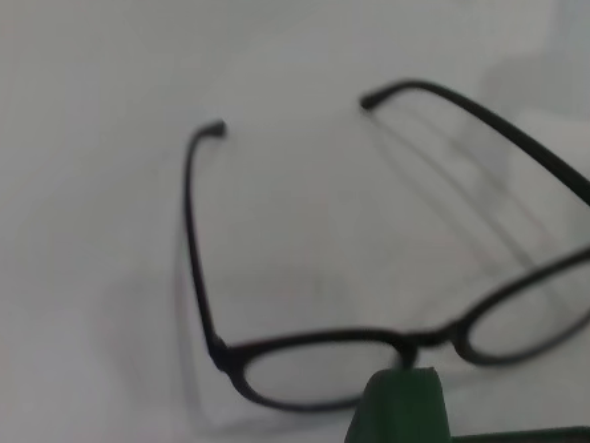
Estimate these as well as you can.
Depth check: is point (140, 45) in front of point (460, 242) from the camera's point of view? (yes/no)
no
What distance separates point (289, 145) from the camera? Round it.
~37 cm
Is point (572, 307) farther from the camera than point (326, 178)? (yes/no)
no
How far does point (549, 133) lie from the point of view of this shot? Round it.
~35 cm
Need depth of point (277, 288) from the camera. Round it.
~33 cm
Distance of point (289, 145) relative to point (549, 133)? Round it.
~11 cm
